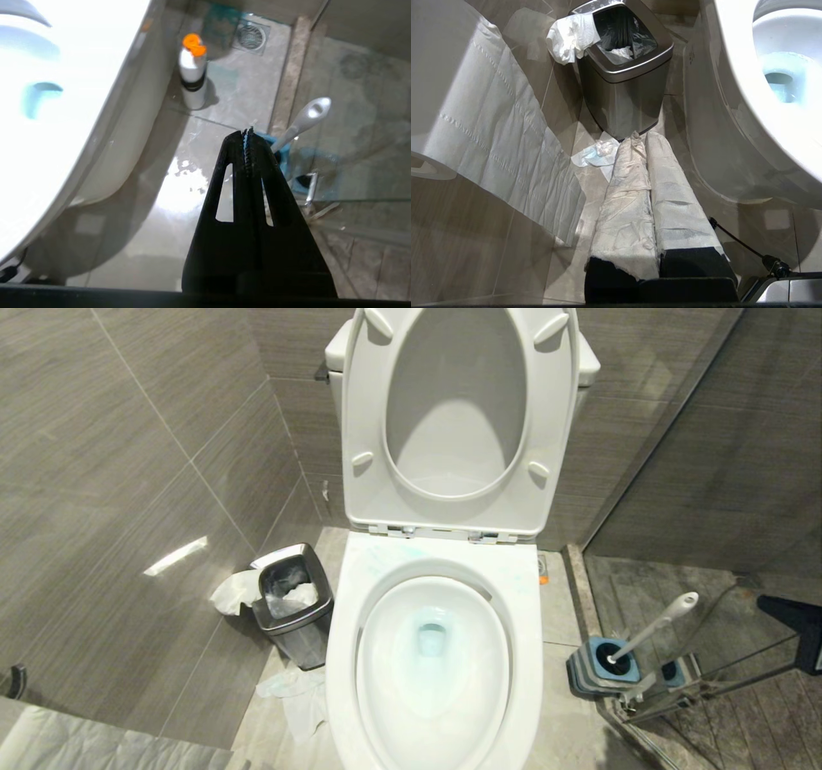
Query: Tell me the distance from the viewpoint to the point at (314, 66).
Options: 76 cm | 133 cm | 233 cm
Result: 76 cm
Query: distance from camera to the floor drain near (250, 36)?
Options: 446 cm | 83 cm | 254 cm | 145 cm
Result: 83 cm
Query: Out of the point at (122, 67) and the point at (125, 219), which one is the farther away?
Options: the point at (122, 67) | the point at (125, 219)
Result: the point at (125, 219)
Query: i need the depth for the point at (146, 63)
Options: 58 cm | 96 cm
Result: 58 cm
Query: The point at (177, 267) is further than the point at (11, 210) by how much?
Options: 130 cm | 58 cm | 38 cm | 87 cm
Result: 38 cm
